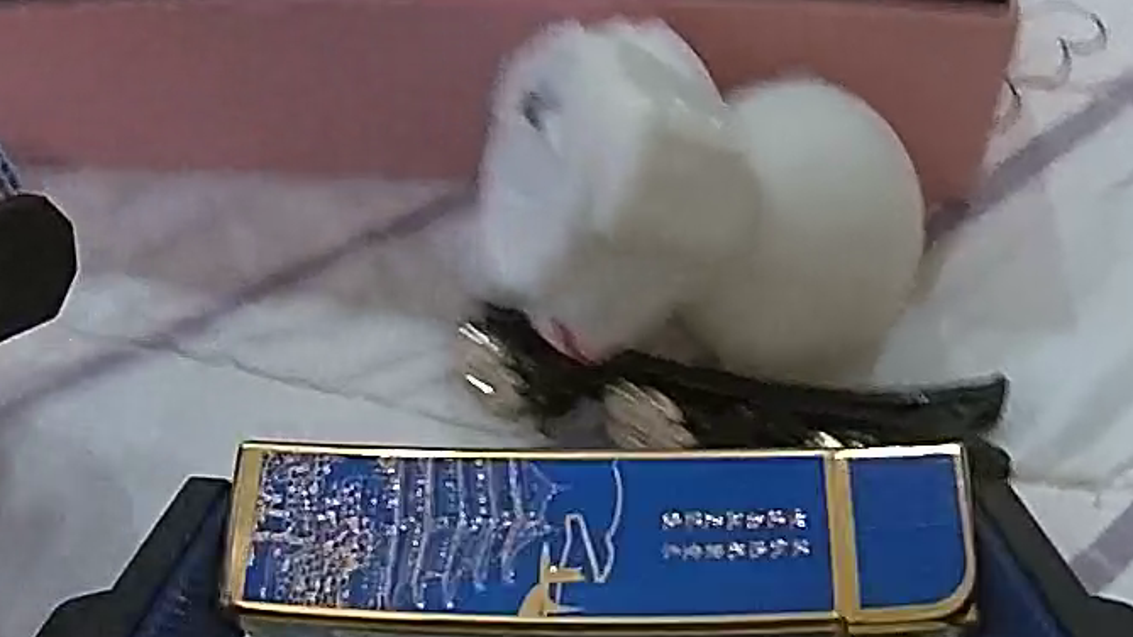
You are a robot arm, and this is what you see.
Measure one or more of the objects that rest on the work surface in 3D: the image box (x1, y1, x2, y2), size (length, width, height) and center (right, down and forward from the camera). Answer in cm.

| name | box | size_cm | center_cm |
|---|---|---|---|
| white cat figurine | [479, 22, 925, 379] | [6.4, 3.5, 5.2] | [2.2, -1.4, 15.7] |

